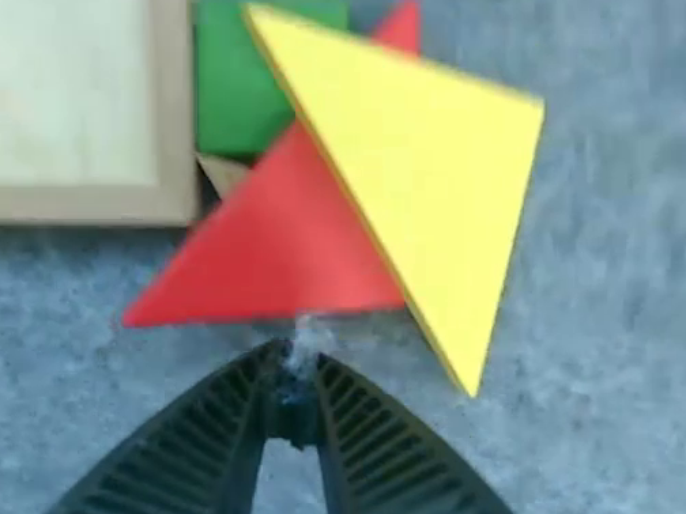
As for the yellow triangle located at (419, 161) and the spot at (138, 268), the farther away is the spot at (138, 268).
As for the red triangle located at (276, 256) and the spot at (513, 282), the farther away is the spot at (513, 282).
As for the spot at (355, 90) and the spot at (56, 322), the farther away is the spot at (56, 322).
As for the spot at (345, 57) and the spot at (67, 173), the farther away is the spot at (67, 173).
